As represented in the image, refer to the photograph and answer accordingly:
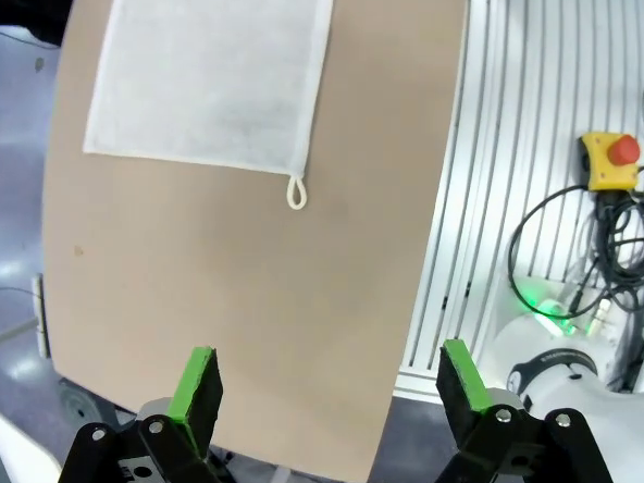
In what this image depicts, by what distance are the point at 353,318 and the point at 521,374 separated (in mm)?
229

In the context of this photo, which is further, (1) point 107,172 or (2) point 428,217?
(1) point 107,172

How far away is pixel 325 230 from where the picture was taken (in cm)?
44.7

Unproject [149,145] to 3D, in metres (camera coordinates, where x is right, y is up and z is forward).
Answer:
(-0.228, 0.127, 0.479)

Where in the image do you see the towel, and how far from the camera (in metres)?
(217, 69), 0.442 metres

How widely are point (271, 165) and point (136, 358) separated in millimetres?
363

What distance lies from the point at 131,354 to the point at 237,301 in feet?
0.725

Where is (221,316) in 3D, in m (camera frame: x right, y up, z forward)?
(-0.131, -0.096, 0.496)

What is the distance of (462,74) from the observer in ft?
1.657

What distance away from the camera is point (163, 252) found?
0.500 meters

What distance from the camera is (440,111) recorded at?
0.398 m

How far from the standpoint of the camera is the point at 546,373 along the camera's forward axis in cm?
39.7

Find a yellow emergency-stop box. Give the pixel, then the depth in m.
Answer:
[610,158], 0.419 m

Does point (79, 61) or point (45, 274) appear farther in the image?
point (45, 274)

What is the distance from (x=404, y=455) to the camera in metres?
1.461

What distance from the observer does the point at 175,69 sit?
0.453 m

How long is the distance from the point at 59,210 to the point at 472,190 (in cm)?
63.7

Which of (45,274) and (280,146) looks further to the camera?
(45,274)

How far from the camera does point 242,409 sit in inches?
20.33
